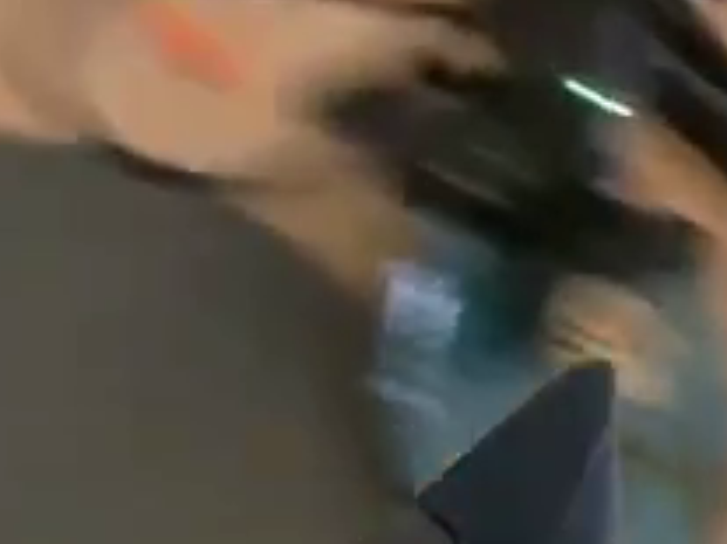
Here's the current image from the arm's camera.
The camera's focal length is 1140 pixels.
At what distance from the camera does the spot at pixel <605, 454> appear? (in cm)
approximately 8.8 cm
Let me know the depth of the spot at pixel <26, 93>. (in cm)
approximately 50.2 cm
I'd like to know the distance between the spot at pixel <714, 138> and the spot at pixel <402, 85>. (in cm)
approximately 20.3 cm
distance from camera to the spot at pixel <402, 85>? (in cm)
approximately 58.4 cm
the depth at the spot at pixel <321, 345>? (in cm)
approximately 51.7 cm
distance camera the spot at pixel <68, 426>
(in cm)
approximately 46.2 cm
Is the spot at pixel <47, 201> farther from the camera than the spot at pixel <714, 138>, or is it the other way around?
the spot at pixel <714, 138>
